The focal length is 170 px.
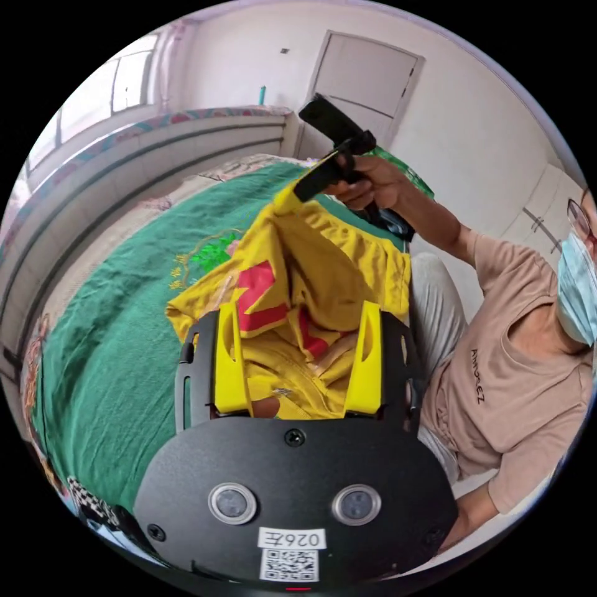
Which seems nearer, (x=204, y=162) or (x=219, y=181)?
(x=219, y=181)

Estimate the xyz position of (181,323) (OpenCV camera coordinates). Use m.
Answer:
(-0.263, 0.044, 0.331)

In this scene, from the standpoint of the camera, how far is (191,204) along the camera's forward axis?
1.832ft

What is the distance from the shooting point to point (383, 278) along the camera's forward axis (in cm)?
53.2

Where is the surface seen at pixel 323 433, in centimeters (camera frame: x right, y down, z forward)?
(0.7, 4.2, 4.7)

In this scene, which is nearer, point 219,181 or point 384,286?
point 384,286

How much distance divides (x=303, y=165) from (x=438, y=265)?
109.6 cm

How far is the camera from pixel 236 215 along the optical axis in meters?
0.583

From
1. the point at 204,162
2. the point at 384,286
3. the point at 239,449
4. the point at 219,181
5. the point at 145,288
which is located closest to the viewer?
the point at 239,449

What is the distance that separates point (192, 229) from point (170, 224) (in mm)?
101

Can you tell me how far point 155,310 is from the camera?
34.6cm

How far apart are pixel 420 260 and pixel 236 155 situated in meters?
2.214

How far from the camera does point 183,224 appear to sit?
499 mm

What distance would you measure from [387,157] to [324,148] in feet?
6.952

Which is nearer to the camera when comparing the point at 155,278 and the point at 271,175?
the point at 155,278

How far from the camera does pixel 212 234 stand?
510 mm

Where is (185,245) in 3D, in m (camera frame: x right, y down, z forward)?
(-0.365, -0.182, 0.464)

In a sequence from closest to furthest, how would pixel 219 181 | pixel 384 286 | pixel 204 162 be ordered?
1. pixel 384 286
2. pixel 219 181
3. pixel 204 162

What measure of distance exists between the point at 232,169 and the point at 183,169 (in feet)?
2.483

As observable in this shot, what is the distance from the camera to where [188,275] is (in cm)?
42.2

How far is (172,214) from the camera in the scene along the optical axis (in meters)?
0.510

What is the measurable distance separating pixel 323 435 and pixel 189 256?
1.841ft

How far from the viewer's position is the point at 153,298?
0.362 metres
